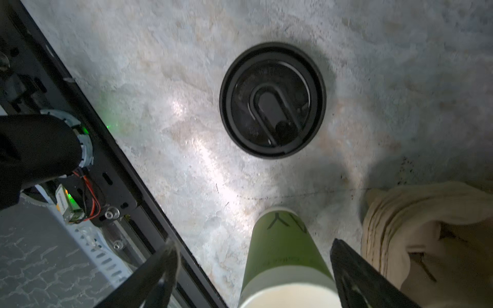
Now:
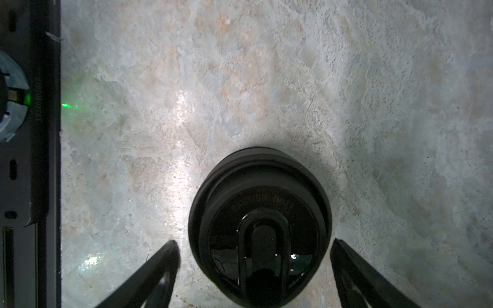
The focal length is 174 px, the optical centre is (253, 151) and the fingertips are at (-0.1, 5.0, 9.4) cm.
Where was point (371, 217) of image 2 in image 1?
[357, 59]
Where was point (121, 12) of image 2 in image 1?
[96, 29]
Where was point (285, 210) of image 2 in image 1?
[271, 75]
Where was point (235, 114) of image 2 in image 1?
[215, 48]
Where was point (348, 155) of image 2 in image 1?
[315, 21]
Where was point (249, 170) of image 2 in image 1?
[236, 69]
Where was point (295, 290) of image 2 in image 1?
[307, 121]
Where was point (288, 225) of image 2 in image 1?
[277, 84]
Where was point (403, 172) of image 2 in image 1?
[367, 4]
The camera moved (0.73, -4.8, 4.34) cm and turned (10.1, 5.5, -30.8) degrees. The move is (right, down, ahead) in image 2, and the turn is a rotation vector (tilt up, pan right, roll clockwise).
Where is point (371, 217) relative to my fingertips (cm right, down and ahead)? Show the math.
Match in image 1: (357, 59)
Lens distortion: small, but non-square pixels can throw off triangulation
Depth by eye ~ 15.0 cm
Right of the camera ~ 10.1 cm
Down from the camera ~ 5.3 cm
Offset = (right, down, depth) - fingertips = (10.1, 5.3, 15.0) - (-0.1, 5.0, 9.4) = (10.2, 0.3, 5.6) cm
Between the fingers? no
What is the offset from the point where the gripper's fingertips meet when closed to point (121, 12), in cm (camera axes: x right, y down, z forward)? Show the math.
Match in image 1: (96, 29)
Lens distortion: small, but non-square pixels can throw off triangulation
Depth by eye ~ 14.6 cm
Right of the camera ~ -11.1 cm
Down from the camera ~ -11.0 cm
Offset = (right, down, depth) - fingertips = (-11.1, -11.0, 14.6) - (-0.1, 5.0, 9.4) = (-11.0, -16.0, 5.2) cm
Between the fingers? no
